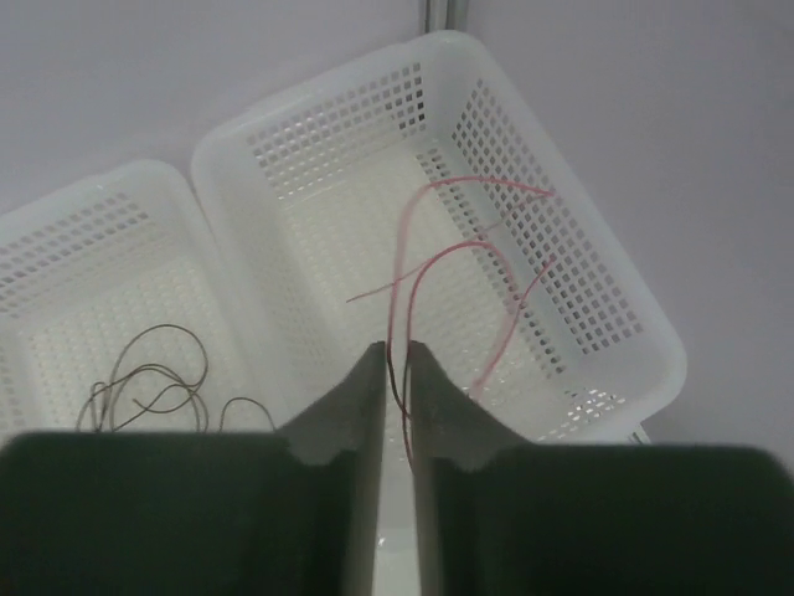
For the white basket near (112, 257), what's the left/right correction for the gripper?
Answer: The left/right gap between the gripper fingers and the white basket near (112, 257) measures 28.1 centimeters to the left.
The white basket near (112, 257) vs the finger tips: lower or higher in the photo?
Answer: The white basket near (112, 257) is higher in the photo.
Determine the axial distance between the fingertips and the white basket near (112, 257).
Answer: In the pointing direction, the distance still to close between the jaws and the white basket near (112, 257) is 24.7 centimeters.
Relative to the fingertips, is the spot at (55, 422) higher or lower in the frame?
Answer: In the frame, the spot at (55, 422) appears lower than the fingertips.
